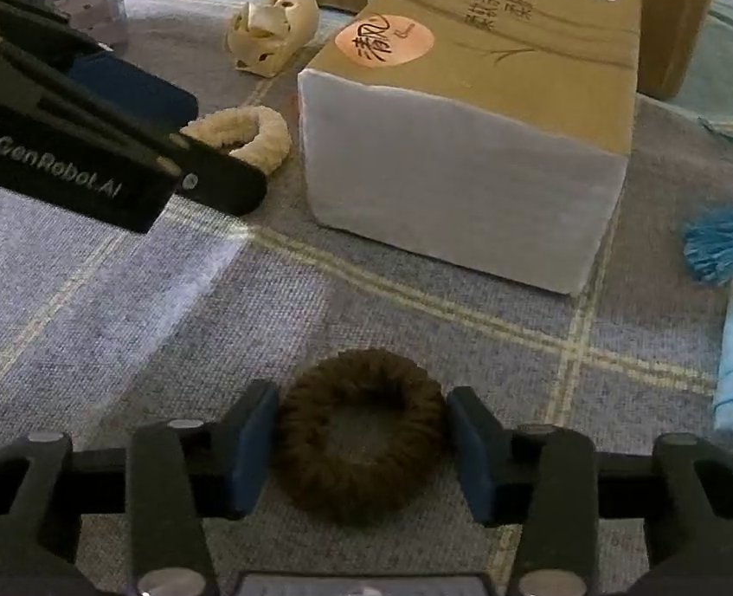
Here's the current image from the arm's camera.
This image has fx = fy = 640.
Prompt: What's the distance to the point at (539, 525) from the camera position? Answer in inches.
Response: Measured from the camera, the point at (539, 525) is 2.8 inches away.

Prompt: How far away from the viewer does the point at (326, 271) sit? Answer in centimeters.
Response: The distance between the lens and the point at (326, 271) is 20.3 centimeters.

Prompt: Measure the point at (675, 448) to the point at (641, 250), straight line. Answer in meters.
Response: The segment joining the point at (675, 448) and the point at (641, 250) has a length of 0.136 meters.

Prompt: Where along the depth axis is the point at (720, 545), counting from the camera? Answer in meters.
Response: From the viewpoint of this photo, the point at (720, 545) is 0.061 meters away.

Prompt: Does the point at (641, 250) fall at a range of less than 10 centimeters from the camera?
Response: no

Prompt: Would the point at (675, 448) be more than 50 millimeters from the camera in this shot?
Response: yes

